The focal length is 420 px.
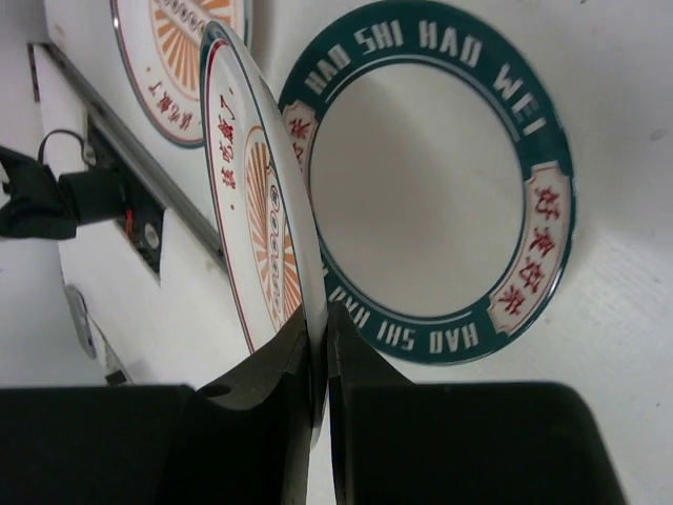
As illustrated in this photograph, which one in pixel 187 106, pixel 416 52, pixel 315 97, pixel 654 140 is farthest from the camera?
pixel 187 106

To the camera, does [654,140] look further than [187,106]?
No

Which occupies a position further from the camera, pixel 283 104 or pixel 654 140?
pixel 283 104

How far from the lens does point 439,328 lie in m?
0.227

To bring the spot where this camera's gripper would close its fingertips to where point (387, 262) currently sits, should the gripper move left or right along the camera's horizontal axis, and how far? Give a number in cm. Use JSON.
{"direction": "right", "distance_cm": 3.4}

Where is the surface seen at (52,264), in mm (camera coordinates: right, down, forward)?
(-622, 19, 892)

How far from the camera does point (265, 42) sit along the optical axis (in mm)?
272

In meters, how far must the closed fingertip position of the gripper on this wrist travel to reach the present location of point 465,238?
0.096

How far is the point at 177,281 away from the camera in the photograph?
48.4cm

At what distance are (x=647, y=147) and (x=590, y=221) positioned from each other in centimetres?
3.3

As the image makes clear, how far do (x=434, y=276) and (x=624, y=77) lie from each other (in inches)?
4.77

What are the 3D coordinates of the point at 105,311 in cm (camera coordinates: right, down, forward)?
(-43.6, 10.5, 77.3)

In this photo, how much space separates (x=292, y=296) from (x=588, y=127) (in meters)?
0.149

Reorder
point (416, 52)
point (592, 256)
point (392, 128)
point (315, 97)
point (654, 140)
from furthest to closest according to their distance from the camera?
1. point (315, 97)
2. point (392, 128)
3. point (416, 52)
4. point (592, 256)
5. point (654, 140)

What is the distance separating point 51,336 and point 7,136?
1.760ft

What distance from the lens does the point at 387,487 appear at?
2.9 cm

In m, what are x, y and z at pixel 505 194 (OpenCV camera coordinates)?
(0.076, -0.028, 0.190)

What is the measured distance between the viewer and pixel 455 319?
0.724 feet

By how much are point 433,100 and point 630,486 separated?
0.202 m

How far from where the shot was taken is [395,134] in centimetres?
22.0

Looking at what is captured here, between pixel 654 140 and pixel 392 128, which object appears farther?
pixel 392 128

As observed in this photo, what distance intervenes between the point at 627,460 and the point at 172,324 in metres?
0.493

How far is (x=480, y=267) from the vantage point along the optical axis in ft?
0.686

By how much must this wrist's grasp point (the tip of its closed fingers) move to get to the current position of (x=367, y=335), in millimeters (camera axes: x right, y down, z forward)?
(23, 30, 108)

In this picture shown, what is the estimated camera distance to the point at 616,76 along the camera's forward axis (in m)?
0.150

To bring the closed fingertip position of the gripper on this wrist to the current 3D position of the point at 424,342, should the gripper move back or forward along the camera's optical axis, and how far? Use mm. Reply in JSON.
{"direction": "forward", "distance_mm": 83}

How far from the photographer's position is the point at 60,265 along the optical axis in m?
0.908
